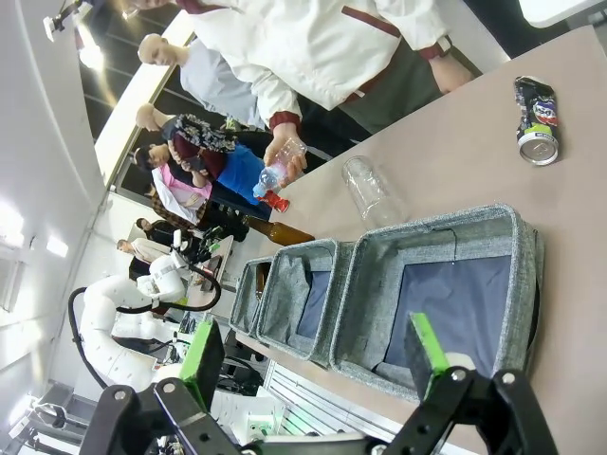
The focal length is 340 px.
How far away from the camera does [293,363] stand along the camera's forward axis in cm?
77.2

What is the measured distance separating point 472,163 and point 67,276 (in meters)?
5.551

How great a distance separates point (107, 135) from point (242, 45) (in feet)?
17.467

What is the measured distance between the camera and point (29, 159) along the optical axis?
2.470 metres

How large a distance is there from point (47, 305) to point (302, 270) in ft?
15.076

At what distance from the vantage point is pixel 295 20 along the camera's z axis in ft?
2.156

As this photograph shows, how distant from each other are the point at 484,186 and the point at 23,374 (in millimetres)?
4817

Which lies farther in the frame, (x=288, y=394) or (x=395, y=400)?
(x=288, y=394)

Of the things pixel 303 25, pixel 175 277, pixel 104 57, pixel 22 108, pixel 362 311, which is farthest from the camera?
pixel 104 57

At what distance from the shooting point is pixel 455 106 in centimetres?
57.5

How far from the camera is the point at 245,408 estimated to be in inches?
38.62

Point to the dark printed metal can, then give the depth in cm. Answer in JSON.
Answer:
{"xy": [537, 121], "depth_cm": 35.3}

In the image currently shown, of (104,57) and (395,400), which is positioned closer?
(395,400)

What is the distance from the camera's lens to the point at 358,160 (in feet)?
2.486

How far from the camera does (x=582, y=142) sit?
1.051 feet

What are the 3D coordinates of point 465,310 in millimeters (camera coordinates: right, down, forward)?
(212, 100, 412)

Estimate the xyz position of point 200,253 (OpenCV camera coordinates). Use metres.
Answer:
(-0.402, 0.074, 1.295)

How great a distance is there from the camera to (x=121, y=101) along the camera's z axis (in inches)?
197.33
